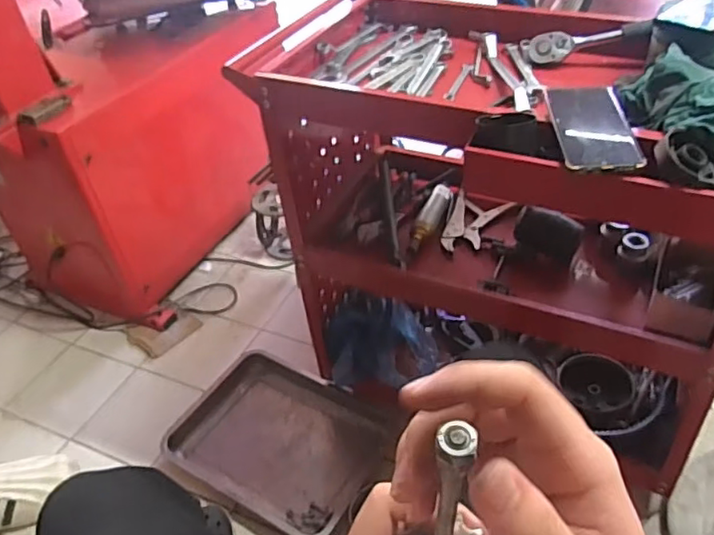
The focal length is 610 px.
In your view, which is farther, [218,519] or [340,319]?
[340,319]

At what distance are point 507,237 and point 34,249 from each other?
1.071 metres

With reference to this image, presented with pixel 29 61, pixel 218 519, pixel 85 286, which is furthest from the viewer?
pixel 85 286

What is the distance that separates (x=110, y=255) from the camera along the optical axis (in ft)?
4.419

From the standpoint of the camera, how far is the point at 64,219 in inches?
52.70

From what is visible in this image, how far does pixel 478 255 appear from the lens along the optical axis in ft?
3.319

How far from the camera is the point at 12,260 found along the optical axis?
163.8 centimetres

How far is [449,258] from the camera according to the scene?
1011 millimetres

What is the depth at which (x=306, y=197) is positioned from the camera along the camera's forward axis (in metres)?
1.000

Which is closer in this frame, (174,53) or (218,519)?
(218,519)

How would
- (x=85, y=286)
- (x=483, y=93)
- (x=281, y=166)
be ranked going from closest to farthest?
(x=483, y=93), (x=281, y=166), (x=85, y=286)

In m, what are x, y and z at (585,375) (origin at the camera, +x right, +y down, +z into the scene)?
(0.400, 0.189, 1.042)

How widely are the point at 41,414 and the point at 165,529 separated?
0.888 m

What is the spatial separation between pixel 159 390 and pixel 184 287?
0.935ft

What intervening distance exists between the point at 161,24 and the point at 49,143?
0.493 metres

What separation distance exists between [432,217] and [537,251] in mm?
187

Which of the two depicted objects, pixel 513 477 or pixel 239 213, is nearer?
pixel 513 477

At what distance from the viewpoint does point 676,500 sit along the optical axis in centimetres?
95.3

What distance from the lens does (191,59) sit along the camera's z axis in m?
1.554

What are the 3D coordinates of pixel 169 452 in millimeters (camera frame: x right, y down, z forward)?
(-352, 350, 1170)

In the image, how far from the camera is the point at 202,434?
1.215 m

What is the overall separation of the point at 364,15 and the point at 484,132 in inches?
18.37

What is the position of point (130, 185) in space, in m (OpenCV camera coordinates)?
(-0.582, -0.212, 1.605)
